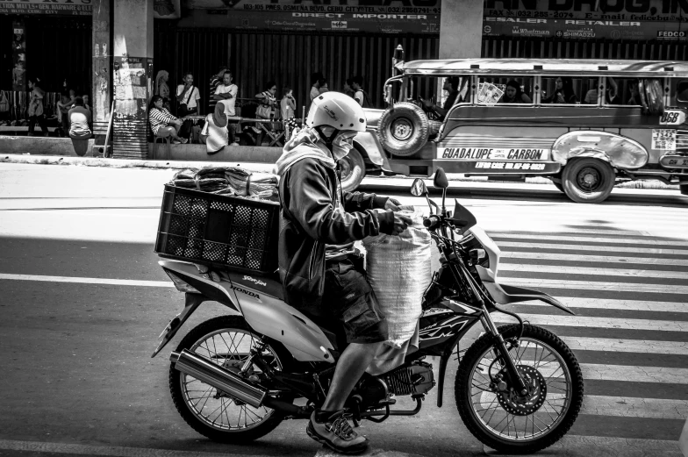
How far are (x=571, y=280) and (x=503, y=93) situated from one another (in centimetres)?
723

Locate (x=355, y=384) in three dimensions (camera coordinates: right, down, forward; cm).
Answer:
(5, 72, 409)

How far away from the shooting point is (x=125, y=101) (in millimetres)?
20547

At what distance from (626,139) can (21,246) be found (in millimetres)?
9672

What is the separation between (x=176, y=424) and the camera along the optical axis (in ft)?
15.1

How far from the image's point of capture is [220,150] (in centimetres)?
2041

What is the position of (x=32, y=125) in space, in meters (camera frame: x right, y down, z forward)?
(-8.05, -2.65, 22.91)

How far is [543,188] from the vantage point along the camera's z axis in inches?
679

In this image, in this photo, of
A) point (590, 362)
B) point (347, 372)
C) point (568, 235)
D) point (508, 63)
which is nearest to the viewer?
point (347, 372)

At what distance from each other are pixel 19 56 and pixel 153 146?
6197 millimetres

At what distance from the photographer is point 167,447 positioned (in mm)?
4297

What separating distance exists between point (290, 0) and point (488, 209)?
11.0m

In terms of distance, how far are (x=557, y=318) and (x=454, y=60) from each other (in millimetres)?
8914

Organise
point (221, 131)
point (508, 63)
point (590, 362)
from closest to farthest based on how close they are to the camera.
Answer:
point (590, 362), point (508, 63), point (221, 131)

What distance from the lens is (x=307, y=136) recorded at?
401 centimetres

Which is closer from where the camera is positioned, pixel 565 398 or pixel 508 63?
pixel 565 398

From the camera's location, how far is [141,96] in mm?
20516

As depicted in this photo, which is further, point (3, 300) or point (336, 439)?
point (3, 300)

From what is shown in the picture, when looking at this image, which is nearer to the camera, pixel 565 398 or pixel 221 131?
pixel 565 398

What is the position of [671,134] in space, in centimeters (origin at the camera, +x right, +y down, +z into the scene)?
(530, -152, 1435)

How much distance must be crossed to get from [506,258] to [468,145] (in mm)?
6121

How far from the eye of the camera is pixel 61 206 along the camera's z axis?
12281mm

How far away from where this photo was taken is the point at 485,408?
14.2ft
